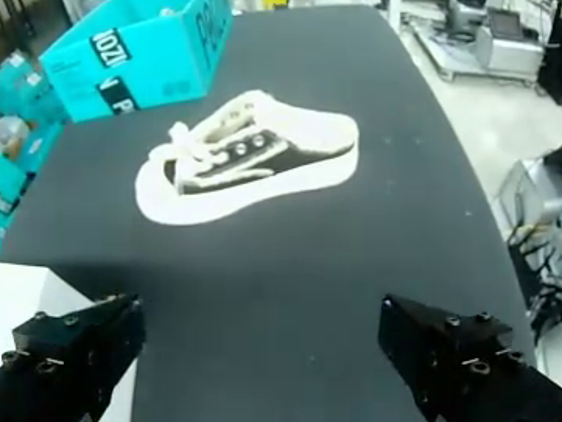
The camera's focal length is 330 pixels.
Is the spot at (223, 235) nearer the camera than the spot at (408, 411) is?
No.
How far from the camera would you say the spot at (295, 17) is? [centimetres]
That's 69.8 centimetres.
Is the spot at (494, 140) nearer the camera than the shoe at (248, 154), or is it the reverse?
Looks like the shoe at (248, 154).
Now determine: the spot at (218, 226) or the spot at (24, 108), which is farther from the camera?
Farther: the spot at (24, 108)
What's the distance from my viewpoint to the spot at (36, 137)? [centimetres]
About 150.3 centimetres from the camera.
